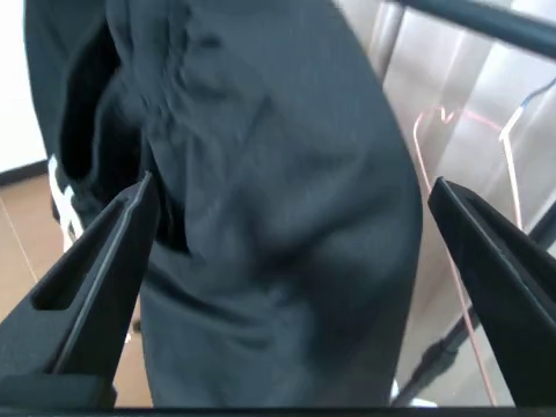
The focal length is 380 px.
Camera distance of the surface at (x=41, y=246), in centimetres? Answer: ~151.0 cm
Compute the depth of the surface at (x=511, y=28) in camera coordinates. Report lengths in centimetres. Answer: ~37.3 cm
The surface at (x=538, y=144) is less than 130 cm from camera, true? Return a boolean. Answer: true
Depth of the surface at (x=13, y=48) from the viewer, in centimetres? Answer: ~142.3 cm
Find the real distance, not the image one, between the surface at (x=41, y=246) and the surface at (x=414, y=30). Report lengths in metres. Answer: ~1.565 m
